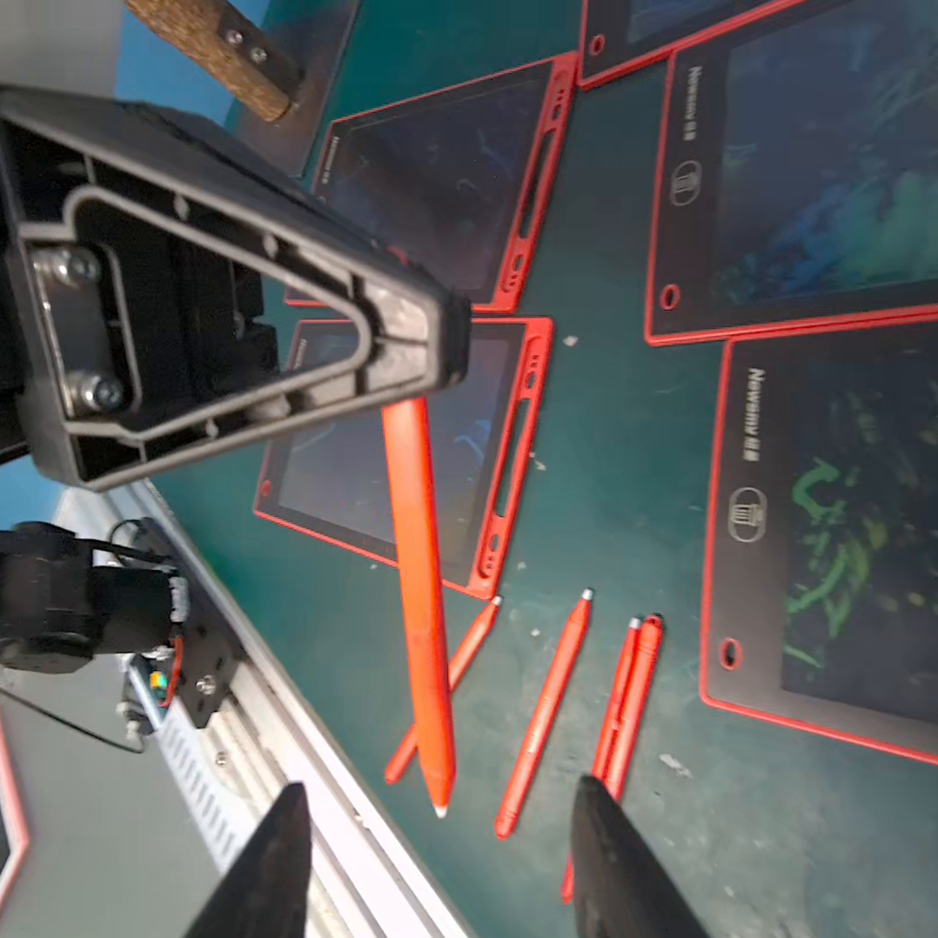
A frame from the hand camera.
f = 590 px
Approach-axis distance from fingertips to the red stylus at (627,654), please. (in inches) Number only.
5.4
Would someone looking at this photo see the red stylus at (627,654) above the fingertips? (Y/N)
Y
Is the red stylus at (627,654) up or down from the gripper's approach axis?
down
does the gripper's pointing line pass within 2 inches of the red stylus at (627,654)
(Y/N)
N
